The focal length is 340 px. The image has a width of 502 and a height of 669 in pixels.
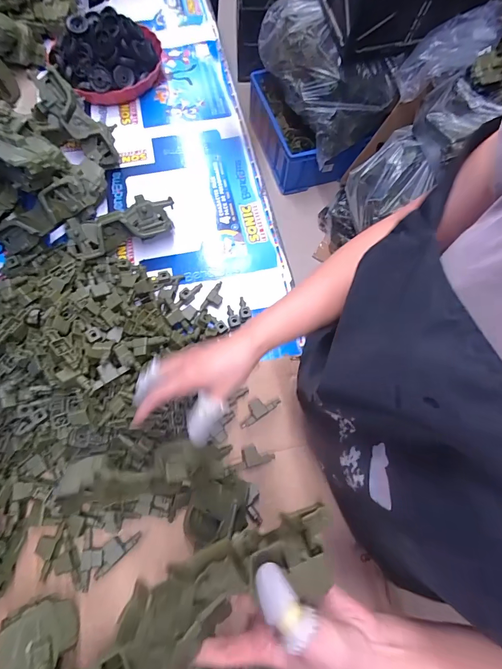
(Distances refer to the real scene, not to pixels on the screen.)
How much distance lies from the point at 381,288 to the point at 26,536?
0.520 metres

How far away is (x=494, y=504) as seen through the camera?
17.9 cm

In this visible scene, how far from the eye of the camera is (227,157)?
660 mm

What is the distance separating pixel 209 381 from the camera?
0.345 metres

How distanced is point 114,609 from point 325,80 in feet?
4.721

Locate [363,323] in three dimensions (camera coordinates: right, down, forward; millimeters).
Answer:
(87, -10, 266)

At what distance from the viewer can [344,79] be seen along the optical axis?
3.565 feet

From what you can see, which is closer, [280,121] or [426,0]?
[426,0]

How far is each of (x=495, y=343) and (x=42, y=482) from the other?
53.4 cm

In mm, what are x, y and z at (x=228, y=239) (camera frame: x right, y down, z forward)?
(-43, -177, 600)

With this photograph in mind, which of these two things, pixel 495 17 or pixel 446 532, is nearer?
pixel 446 532

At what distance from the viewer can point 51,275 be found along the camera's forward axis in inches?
20.03

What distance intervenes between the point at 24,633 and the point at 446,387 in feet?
1.594

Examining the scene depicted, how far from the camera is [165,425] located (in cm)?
47.0

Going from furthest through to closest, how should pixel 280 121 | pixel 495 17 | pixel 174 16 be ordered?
pixel 280 121 > pixel 495 17 > pixel 174 16

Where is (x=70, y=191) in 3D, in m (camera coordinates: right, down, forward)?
(-0.279, -0.221, 0.487)

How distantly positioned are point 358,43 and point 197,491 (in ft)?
4.154

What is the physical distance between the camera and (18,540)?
16.91 inches

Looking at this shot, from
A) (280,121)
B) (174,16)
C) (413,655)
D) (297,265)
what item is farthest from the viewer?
(297,265)

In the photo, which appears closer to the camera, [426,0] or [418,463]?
[418,463]

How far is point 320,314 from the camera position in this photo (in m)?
0.343

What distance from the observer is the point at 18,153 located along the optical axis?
16.55 inches

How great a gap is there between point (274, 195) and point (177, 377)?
1387 millimetres
